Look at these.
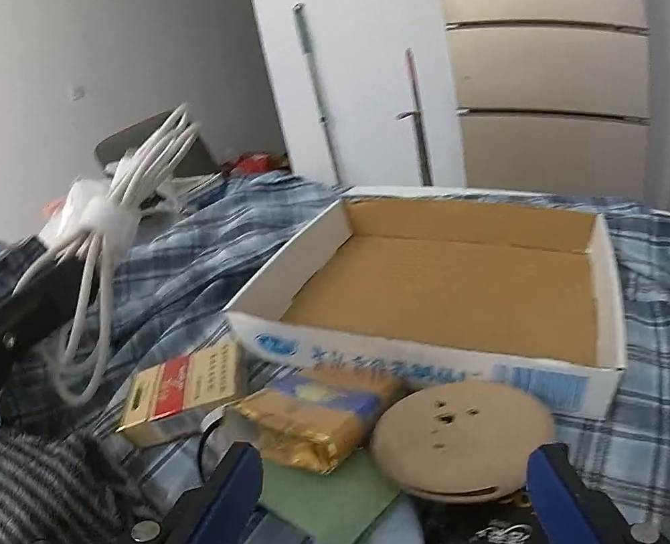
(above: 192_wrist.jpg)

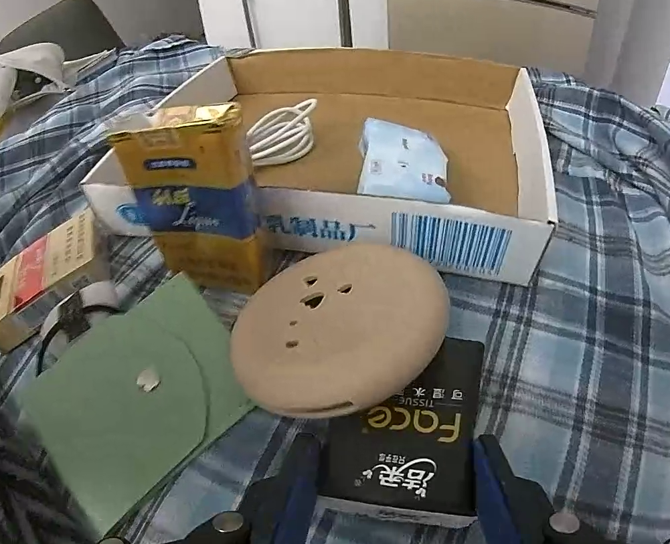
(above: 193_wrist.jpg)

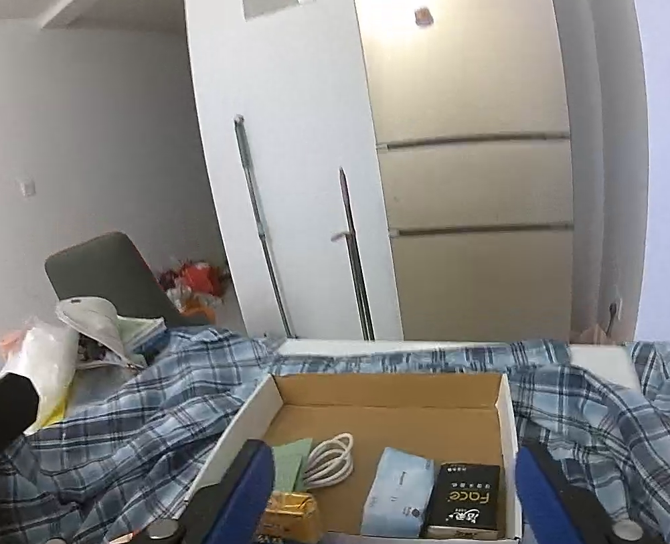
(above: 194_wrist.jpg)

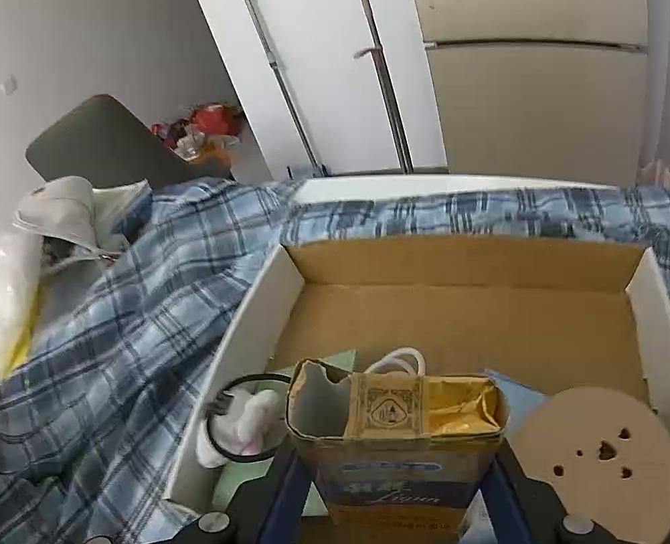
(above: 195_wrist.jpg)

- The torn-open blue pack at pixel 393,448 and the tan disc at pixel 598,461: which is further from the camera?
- The tan disc.
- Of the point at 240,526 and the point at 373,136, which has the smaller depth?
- The point at 240,526.
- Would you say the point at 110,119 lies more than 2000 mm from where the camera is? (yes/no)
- No.
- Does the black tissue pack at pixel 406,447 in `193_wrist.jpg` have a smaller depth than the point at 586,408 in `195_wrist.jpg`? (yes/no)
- Yes.
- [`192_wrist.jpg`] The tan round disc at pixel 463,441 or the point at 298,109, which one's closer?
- The tan round disc at pixel 463,441.
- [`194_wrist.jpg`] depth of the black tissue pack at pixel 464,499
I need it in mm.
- 241 mm.
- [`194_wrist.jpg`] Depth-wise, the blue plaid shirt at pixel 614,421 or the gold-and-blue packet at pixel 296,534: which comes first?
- The gold-and-blue packet.
